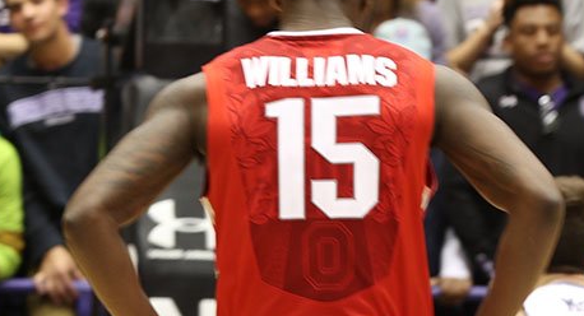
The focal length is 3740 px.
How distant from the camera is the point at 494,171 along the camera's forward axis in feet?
29.0

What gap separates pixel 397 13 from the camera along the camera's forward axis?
18.8 metres

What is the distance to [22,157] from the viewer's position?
62.6 ft

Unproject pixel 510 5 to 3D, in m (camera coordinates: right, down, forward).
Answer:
(1.08, -0.75, 18.40)

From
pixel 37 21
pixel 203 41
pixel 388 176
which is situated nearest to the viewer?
pixel 388 176

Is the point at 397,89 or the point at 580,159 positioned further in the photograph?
the point at 580,159

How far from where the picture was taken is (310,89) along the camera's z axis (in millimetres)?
8829

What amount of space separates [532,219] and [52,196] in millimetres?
10091

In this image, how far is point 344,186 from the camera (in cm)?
876

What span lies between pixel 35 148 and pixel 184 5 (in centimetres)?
343

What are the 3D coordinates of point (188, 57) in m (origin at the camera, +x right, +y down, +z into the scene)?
(-0.43, -0.42, 15.64)

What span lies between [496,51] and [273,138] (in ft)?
34.7

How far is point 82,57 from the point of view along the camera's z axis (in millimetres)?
19514

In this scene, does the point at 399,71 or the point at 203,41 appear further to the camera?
the point at 203,41

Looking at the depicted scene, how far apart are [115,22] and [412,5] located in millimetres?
2323

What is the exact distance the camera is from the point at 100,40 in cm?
1812

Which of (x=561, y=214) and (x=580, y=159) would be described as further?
(x=580, y=159)

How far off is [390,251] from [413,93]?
0.38 metres

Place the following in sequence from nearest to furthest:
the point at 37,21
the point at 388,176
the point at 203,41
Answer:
the point at 388,176 < the point at 203,41 < the point at 37,21

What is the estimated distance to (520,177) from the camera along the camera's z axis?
8.79 meters

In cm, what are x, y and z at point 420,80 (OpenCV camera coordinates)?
(30, -18, 890)

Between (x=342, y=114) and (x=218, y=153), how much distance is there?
314 mm
